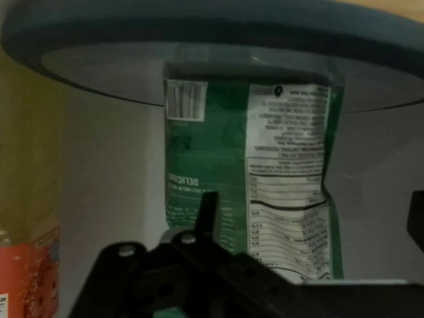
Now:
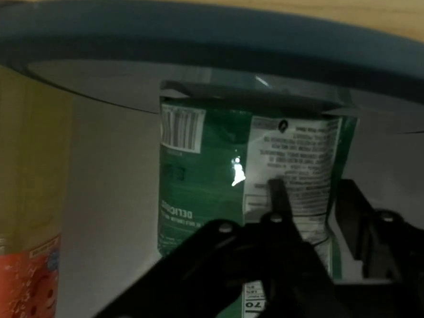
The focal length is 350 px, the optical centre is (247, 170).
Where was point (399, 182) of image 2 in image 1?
[371, 157]
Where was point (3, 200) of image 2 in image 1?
[7, 191]
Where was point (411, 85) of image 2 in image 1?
[404, 54]
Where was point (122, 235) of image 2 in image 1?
[112, 226]
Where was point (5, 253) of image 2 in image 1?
[13, 244]
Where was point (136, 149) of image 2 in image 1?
[121, 141]
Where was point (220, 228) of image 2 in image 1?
on the gripper
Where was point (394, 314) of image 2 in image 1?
on the gripper
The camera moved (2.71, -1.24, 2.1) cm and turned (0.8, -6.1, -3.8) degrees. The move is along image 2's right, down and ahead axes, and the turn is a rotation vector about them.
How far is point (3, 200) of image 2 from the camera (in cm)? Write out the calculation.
Same point in image 1: (7, 191)
Lens distortion: small
With the camera's turn undone = (7, 191) rotated by (-0.8, 6.1, 3.8) degrees = (57, 181)
Disparity in x = 57 - 3 = 54 px
Pixels from centre = 57 - 247 = -190 px
Depth = (focal length × move right - pixels from centre × move ahead) / disparity = (350 × 2.71 - (-190) × 2.1) / 54 = (948.5 - (-399)) / 54 = 1347.5 / 54 = 25.0 cm
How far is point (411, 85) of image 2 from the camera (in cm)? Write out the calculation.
Same point in image 1: (404, 54)
Lens distortion: small
With the camera's turn undone = (404, 54) rotated by (-0.8, 6.1, 3.8) degrees = (458, 65)
Disparity in x = 458 - 411 = 47 px
Pixels from centre = 458 - 247 = 211 px
Depth = (focal length × move right - pixels from centre × move ahead) / disparity = (350 × 2.71 - 211 × 2.1) / 47 = (948.5 - 443.1) / 47 = 505.4 / 47 = 10.8 cm
